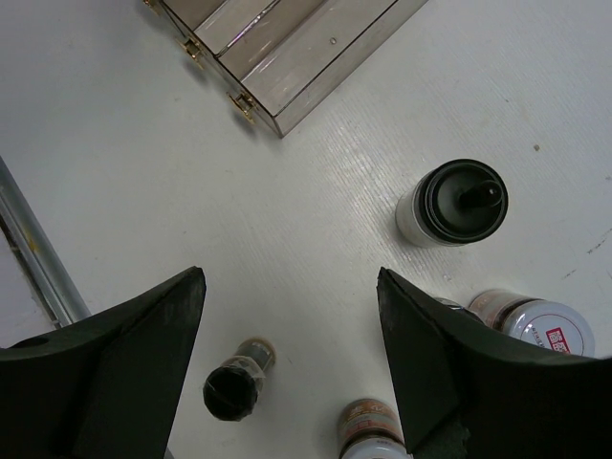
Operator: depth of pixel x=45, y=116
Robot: 415 millimetres.
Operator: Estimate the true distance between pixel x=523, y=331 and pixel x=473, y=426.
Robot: 245 millimetres.
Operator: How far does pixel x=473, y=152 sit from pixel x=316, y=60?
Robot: 188 millimetres.
